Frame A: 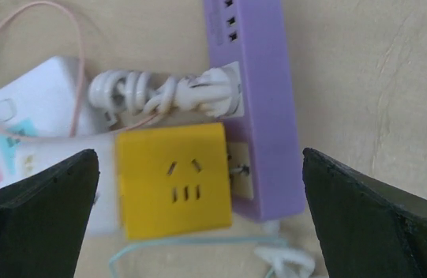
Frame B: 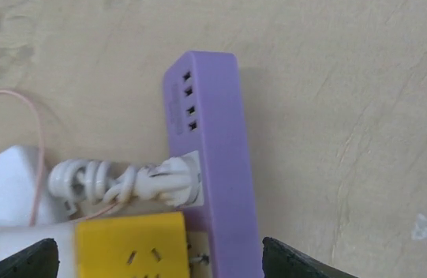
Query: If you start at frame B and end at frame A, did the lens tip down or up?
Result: Down
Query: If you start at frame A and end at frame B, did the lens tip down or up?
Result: Up
